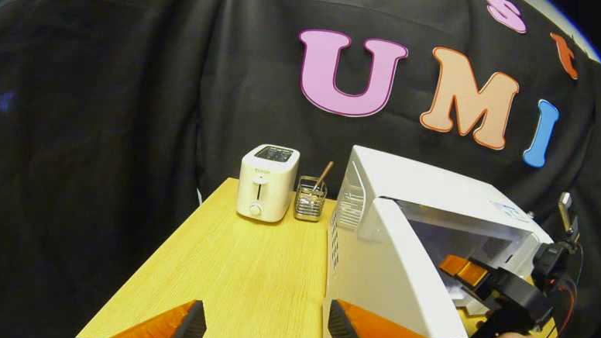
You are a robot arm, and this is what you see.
(1) the depth at point column 281, row 217? (in inches)
Solution: 22.6 inches
(2) What is the Euclidean distance between point column 345, row 125 and point column 307, row 336? (in inches)
Solution: 24.6 inches
(3) Am I right that point column 345, row 125 is closer to the camera than point column 194, row 290, or not?
Solution: No
(4) Range to point column 110, row 305? (in inches)
Solution: 8.9 inches
(5) Using depth, how far is point column 281, row 217 from point column 194, row 290? (in inches)
Solution: 11.6 inches
